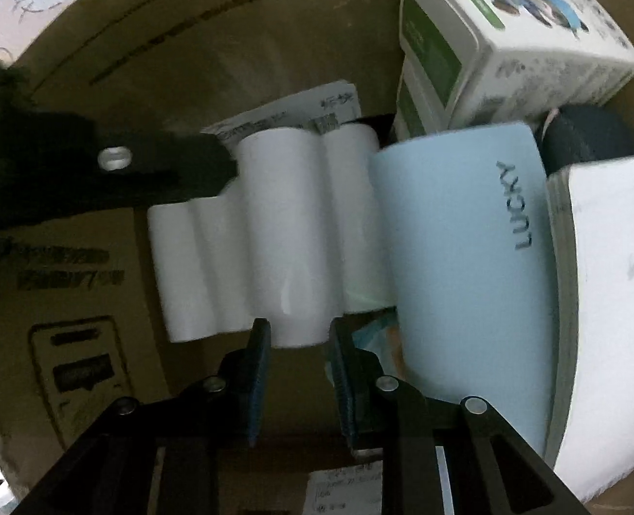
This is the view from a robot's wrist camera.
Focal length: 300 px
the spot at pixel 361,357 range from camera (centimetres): 9.4
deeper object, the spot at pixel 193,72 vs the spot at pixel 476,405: spot at pixel 193,72
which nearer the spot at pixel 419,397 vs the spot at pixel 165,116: spot at pixel 419,397
